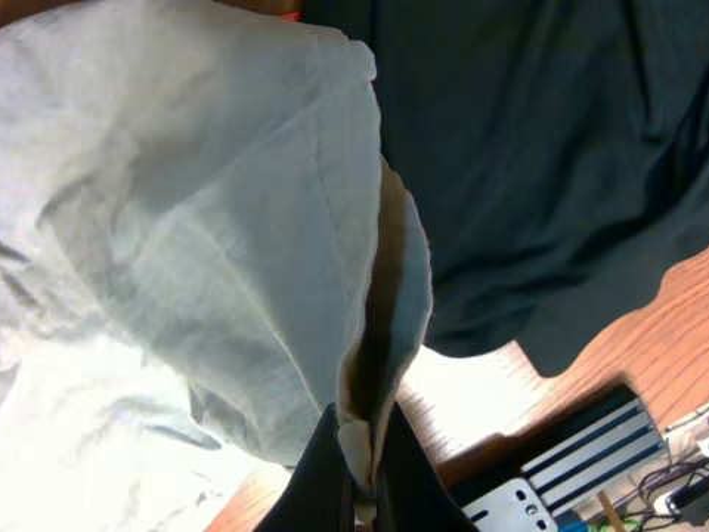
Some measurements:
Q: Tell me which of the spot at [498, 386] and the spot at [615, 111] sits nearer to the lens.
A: the spot at [615, 111]
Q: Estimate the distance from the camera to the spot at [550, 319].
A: 31.7 cm
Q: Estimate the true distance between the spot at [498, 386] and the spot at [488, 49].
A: 23.2 cm
